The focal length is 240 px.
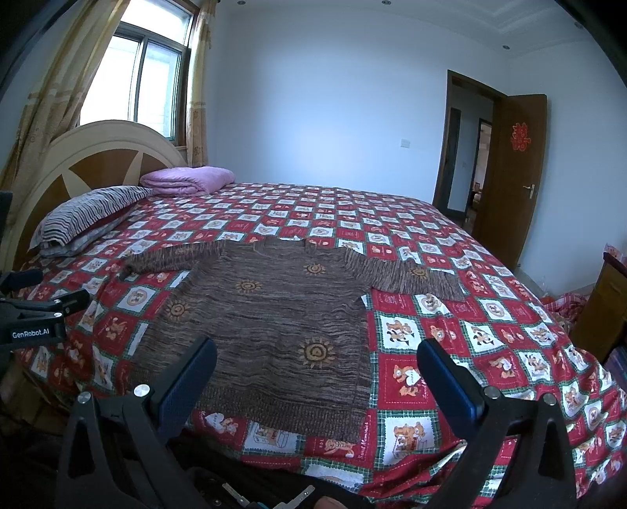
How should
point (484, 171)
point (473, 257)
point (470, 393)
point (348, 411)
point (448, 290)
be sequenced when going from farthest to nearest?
point (484, 171), point (473, 257), point (448, 290), point (348, 411), point (470, 393)

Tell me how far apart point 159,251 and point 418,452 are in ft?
2.49

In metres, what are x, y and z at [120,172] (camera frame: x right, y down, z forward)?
(-1.185, -0.587, 1.001)

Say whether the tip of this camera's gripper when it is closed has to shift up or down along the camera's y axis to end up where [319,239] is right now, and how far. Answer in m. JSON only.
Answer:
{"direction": "up", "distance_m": 0.131}

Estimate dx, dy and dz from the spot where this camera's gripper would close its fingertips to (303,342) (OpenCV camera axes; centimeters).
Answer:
(-2.1, 8.0, 24.2)

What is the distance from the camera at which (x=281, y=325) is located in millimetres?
398

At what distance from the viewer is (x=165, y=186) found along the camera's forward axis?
1.19m

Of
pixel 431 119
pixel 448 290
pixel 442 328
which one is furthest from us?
pixel 431 119

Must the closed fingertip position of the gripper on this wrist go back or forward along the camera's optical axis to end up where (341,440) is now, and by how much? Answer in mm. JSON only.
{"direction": "forward", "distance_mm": 126}

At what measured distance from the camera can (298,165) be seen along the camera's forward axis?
233.6cm

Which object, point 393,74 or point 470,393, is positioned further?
point 393,74

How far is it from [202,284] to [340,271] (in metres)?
0.32

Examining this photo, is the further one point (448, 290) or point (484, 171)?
point (484, 171)

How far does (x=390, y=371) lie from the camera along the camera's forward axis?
33.7 centimetres

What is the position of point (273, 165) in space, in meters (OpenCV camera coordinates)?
(-0.448, -1.082, 2.330)

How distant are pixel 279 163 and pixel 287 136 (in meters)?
0.30

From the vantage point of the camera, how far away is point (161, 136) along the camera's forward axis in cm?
128.5

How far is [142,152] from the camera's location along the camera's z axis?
1145 mm

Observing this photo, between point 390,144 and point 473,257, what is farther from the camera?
point 390,144

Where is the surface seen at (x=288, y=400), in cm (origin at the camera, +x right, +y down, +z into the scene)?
(-3.8, 17.9, 29.2)

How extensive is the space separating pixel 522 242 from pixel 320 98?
8.385 ft

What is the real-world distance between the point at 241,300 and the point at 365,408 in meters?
0.30

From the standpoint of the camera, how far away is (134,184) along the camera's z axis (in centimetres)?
116.3

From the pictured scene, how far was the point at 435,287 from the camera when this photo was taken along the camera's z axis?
0.53 meters

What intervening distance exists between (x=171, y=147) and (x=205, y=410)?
6.251 feet

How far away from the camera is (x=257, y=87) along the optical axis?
1.92 meters

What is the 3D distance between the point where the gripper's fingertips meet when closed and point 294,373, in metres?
0.23
